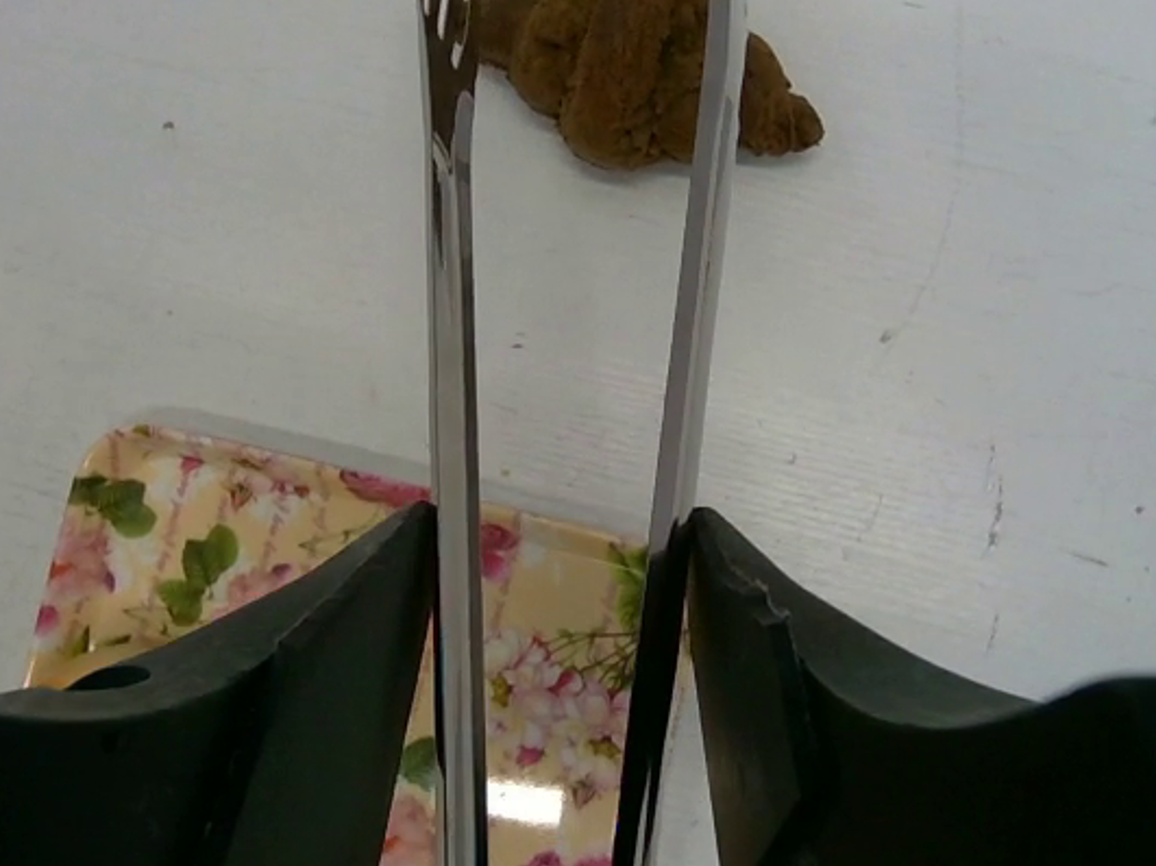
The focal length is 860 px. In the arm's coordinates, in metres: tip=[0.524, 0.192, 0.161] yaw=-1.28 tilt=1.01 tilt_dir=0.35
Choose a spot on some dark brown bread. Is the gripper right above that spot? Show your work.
Dark brown bread: pixel (641, 48)
Going straight down, the gripper lands at: (612, 529)
Error right in the picture: about 0.011 m
Error up in the picture: about 0.138 m
Picture right, in the arm's axes = (cos(yaw), sin(yaw)) = (cos(-1.28), sin(-1.28)) = (0.287, -0.958)
Picture up, in the arm's axes = (-sin(yaw), cos(yaw)) = (0.958, 0.287)
Move = error right * picture right + error up * picture up = 0.011 * (0.287, -0.958) + 0.138 * (0.958, 0.287) = (0.135, 0.029) m
Target = tip + move = (0.524, 0.192) + (0.135, 0.029) = (0.659, 0.221) m
Length of the move = sqrt(0.135^2 + 0.029^2) = 0.138 m
Lined up (within 0.02 m)? 0.138 >= 0.02, so no
